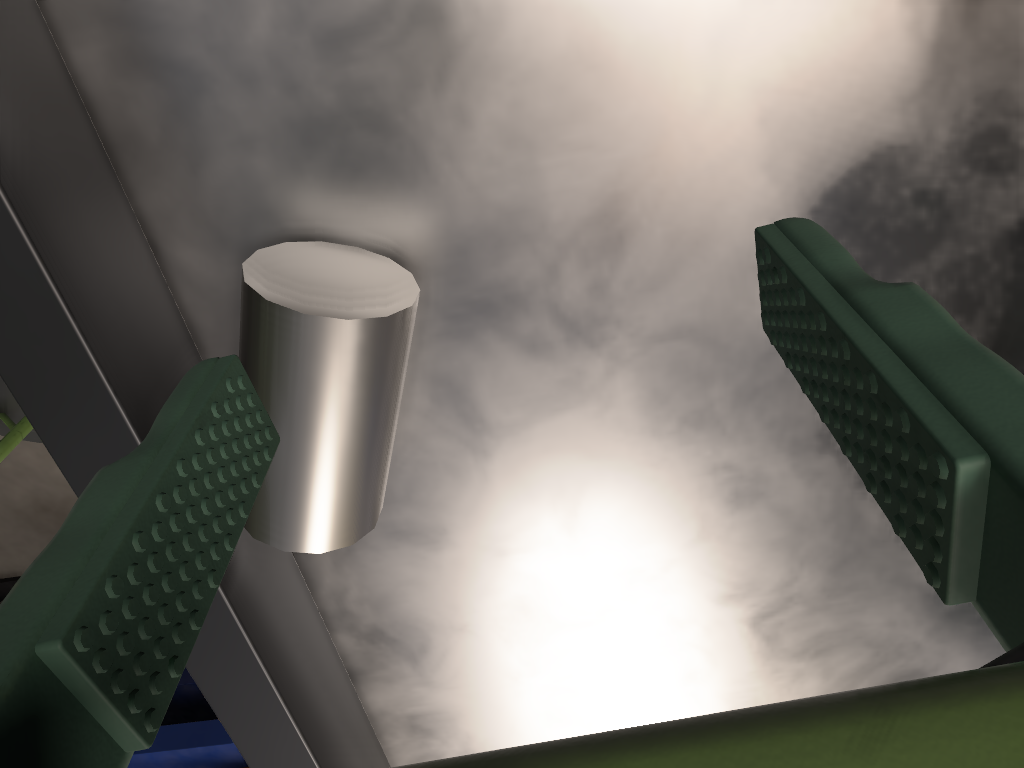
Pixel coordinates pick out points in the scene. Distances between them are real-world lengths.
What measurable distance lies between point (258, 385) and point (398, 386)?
56mm

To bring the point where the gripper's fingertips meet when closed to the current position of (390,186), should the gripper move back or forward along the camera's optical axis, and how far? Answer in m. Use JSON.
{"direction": "forward", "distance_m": 0.168}

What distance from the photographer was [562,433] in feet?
1.249

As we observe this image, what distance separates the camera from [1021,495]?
7.0cm

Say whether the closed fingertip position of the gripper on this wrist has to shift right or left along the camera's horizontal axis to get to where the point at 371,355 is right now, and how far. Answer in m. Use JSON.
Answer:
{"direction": "left", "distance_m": 0.052}

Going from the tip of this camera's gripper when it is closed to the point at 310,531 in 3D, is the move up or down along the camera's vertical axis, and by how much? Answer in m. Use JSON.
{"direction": "down", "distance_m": 0.073}

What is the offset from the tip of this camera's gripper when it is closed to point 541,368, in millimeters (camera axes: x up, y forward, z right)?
(-1, 215, 17)

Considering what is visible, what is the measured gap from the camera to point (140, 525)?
0.106 m

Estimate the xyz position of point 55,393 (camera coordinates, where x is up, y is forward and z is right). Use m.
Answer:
(-0.004, 0.285, -0.176)

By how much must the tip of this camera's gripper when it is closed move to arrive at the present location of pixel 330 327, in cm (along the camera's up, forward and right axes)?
(1.2, 12.6, -6.4)

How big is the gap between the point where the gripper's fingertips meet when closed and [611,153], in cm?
18.7

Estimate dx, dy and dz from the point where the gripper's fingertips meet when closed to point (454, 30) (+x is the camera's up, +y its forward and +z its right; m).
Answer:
(0.126, 0.136, -0.019)

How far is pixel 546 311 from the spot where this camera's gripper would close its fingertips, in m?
0.201

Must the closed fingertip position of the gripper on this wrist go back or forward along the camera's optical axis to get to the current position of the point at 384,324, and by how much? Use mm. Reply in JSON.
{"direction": "forward", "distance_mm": 135}

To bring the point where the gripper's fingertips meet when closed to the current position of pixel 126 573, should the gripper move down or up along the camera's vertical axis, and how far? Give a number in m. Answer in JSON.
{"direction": "down", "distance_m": 0.034}

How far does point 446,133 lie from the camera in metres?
0.302

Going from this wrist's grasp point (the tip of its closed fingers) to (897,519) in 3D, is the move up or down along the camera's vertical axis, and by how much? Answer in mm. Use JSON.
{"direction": "down", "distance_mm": 26}

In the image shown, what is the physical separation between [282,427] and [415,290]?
7.7 centimetres

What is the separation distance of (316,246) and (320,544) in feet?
0.430

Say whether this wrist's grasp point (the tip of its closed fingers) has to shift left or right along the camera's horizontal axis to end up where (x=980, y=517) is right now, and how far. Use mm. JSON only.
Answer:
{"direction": "right", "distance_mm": 52}
